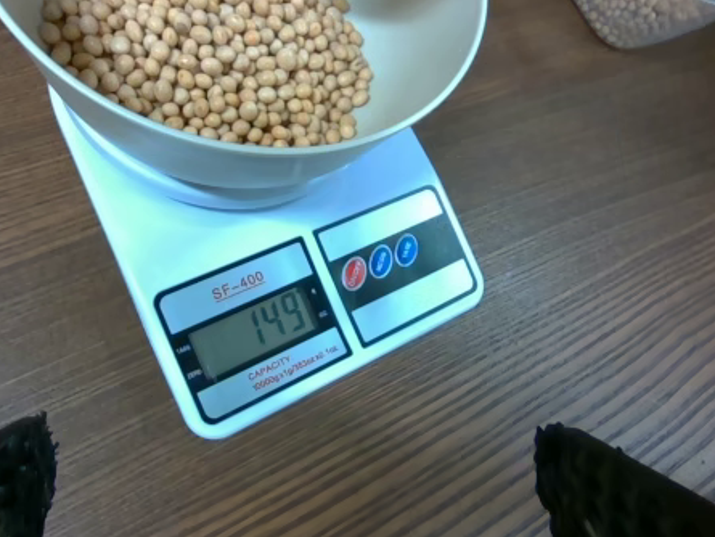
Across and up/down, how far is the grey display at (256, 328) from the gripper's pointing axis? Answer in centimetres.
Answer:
It's 2 cm to the left and 5 cm down.
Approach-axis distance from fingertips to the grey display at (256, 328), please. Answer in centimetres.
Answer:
11 cm ahead.
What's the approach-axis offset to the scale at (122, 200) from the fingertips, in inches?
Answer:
Estimated 5 in.
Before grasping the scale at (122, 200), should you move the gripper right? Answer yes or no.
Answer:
No
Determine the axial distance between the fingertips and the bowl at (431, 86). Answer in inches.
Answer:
Estimated 5 in.
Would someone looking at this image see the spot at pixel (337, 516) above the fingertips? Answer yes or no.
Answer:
No.
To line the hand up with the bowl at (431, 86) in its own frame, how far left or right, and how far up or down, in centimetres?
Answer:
To line the gripper up with the bowl at (431, 86) in its own frame, it should move 4 cm to the right and 5 cm up.
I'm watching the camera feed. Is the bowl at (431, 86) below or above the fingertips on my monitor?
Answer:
The bowl at (431, 86) appears above the fingertips in the picture.
